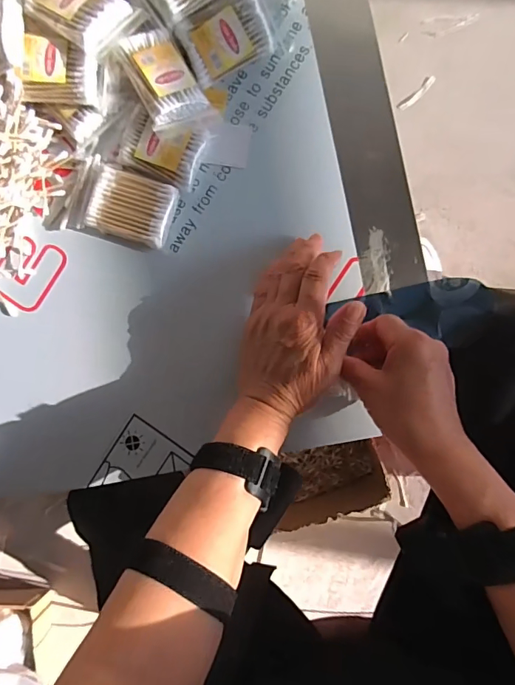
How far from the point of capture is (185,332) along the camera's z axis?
428 mm

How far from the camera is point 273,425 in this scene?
1.125ft

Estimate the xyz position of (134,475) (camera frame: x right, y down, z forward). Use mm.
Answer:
(-116, 126, 420)

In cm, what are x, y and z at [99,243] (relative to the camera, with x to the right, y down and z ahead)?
(-14.8, -9.3, 42.4)

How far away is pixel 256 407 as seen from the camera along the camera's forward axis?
347mm

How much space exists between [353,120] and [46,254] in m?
0.313

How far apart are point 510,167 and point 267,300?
715 mm

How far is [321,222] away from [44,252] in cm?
26.5

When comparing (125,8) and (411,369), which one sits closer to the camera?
(411,369)

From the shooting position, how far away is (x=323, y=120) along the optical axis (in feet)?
1.378

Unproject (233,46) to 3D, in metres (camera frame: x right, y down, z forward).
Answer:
(-0.021, -0.263, 0.410)

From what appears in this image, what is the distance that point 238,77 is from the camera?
1.404 ft

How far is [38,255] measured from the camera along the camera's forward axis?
43.5 centimetres

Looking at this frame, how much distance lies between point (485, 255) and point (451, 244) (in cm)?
6.5

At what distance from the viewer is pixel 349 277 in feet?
1.351

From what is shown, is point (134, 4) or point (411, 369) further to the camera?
point (134, 4)

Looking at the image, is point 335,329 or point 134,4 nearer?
point 335,329

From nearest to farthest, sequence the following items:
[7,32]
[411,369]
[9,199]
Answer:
[411,369], [7,32], [9,199]

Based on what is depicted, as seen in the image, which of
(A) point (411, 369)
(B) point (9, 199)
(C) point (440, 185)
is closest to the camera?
(A) point (411, 369)

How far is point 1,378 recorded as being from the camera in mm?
432

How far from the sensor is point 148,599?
25.4 cm

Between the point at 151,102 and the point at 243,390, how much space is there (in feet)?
0.850

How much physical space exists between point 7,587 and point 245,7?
1.027m
